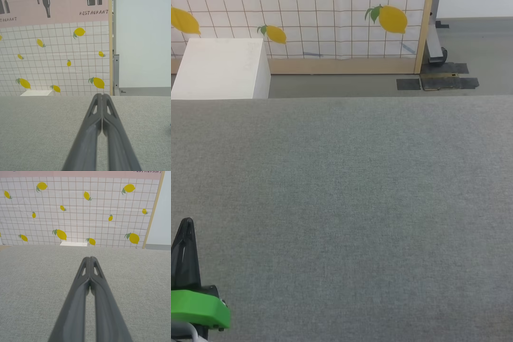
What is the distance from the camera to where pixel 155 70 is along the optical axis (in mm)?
1014

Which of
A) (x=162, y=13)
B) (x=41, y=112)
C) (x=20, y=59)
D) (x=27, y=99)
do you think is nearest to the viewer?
(x=41, y=112)

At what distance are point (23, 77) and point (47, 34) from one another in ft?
1.278

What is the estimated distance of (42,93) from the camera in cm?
102.7

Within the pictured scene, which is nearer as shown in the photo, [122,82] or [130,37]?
[130,37]

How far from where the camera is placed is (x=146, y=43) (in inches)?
37.12

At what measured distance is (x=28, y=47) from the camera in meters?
0.941

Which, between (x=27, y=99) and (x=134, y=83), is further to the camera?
(x=134, y=83)

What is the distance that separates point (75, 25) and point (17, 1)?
37.9 centimetres

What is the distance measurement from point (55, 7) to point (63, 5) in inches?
2.20

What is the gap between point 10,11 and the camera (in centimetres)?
85.7

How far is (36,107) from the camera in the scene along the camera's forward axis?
0.420m

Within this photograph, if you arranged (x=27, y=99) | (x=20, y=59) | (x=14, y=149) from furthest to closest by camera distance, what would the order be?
1. (x=20, y=59)
2. (x=27, y=99)
3. (x=14, y=149)

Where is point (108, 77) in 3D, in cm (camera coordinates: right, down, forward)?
(16.7, -5.9, 91.8)

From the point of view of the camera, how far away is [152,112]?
13.07 inches

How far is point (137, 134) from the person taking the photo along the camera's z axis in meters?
0.270

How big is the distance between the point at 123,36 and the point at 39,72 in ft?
2.236

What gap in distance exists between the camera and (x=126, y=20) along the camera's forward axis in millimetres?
909

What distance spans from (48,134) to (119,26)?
89.7 centimetres

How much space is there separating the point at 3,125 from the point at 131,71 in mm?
943

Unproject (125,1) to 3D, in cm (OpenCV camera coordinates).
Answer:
(27.4, -57.3, 86.4)

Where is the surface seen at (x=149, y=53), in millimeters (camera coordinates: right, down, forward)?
(493, -251, 968)

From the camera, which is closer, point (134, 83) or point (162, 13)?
point (162, 13)
